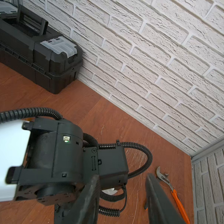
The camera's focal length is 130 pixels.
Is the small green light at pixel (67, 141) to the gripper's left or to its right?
It's left for the small green light at pixel (67, 141).

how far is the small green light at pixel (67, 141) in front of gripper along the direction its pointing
About 0.060 metres.

